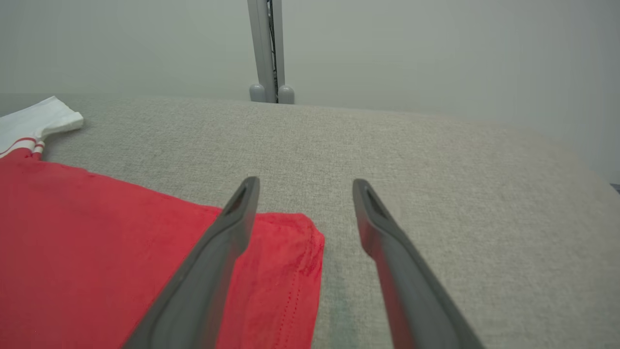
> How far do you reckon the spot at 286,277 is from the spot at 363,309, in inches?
about 1.8 inches
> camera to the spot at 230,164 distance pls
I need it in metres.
about 0.205 metres
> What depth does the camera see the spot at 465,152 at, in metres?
about 0.231 metres
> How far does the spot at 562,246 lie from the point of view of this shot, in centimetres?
about 16.3 centimetres
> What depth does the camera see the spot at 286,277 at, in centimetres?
about 13.3 centimetres
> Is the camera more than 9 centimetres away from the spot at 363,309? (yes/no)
yes
